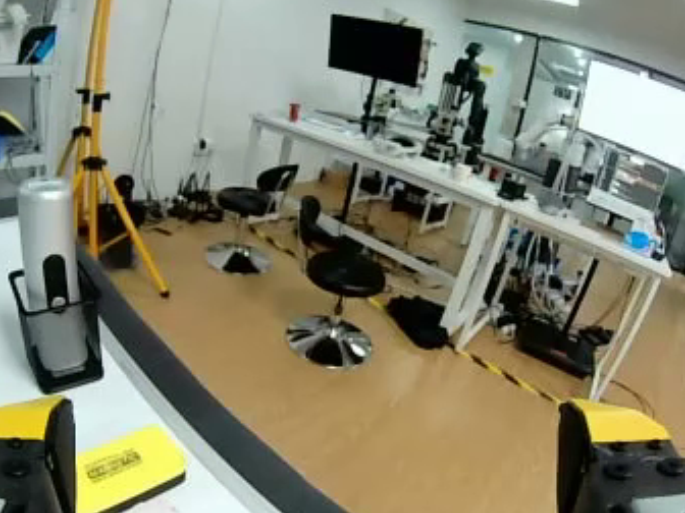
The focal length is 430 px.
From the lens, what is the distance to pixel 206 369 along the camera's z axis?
1516 mm

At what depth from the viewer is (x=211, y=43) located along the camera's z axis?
8.557ft

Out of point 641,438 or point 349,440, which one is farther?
point 349,440

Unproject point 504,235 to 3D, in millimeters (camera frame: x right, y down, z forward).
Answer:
(728, -87, 1836)

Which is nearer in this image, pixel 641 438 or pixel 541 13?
pixel 641 438

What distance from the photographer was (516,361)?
78.14 inches

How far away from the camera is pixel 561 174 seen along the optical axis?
1.739 m

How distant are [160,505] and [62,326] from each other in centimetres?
17.6

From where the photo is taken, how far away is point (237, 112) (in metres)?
3.042

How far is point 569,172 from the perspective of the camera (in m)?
1.724

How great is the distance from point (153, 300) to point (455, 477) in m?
1.458

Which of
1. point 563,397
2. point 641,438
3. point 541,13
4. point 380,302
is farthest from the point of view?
point 541,13

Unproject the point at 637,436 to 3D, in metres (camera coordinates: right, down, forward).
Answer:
(0.062, 0.039, 0.069)

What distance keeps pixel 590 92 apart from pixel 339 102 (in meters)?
2.626

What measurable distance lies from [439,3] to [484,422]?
4899 millimetres

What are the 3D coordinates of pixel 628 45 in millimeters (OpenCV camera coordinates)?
(3691, -2545, 4062)

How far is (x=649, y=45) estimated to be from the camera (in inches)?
155.04

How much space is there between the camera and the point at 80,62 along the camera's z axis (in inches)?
75.10

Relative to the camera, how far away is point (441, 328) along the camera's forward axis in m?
1.995

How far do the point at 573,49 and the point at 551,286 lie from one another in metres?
3.802

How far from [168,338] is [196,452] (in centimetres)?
141.9

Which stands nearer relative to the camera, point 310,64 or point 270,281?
point 270,281

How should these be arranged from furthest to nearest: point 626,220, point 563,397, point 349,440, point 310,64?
point 310,64, point 563,397, point 626,220, point 349,440
